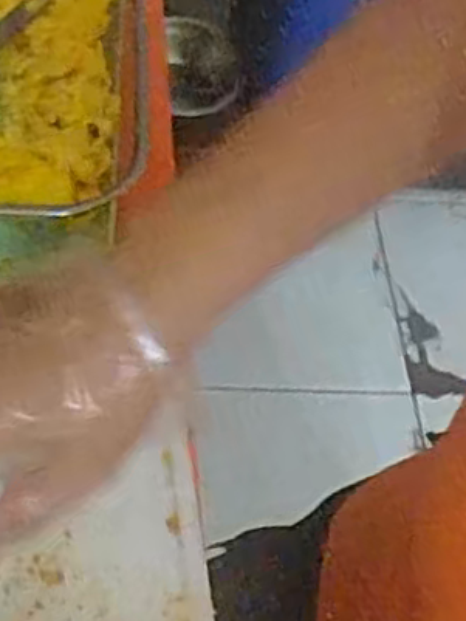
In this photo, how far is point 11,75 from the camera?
61.6 cm

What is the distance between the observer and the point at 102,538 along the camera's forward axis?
45.7 centimetres

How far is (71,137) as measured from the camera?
0.56m

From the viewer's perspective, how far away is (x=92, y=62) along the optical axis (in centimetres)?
61.4

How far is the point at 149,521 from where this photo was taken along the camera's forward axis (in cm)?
46.8

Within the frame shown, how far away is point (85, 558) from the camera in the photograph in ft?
1.48

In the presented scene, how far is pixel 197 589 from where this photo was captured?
0.46 metres

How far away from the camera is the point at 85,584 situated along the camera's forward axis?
44.4 centimetres

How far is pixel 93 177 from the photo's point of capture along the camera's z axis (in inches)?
21.30
